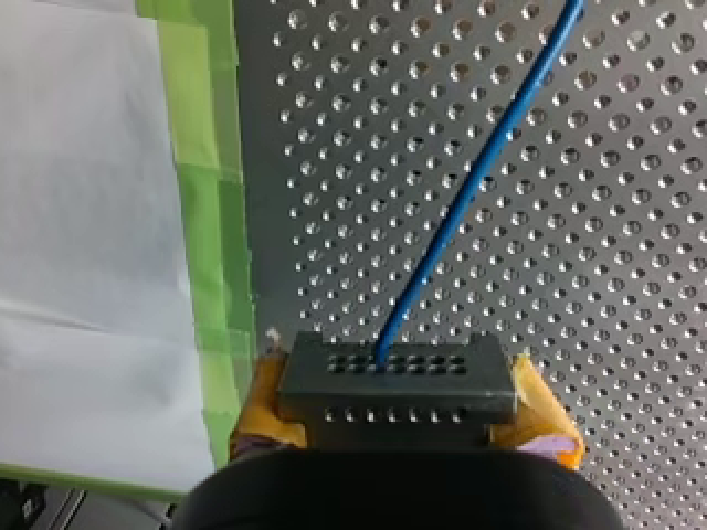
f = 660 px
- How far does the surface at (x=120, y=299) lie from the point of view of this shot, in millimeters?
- 478 millimeters
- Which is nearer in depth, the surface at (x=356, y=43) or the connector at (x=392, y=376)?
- The connector at (x=392, y=376)
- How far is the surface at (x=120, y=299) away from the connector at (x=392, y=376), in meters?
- 0.397 meters
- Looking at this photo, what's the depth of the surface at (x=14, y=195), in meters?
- 0.448 meters
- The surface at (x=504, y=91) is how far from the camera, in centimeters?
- 32.9 centimeters
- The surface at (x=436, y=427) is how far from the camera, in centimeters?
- 11.8 centimeters
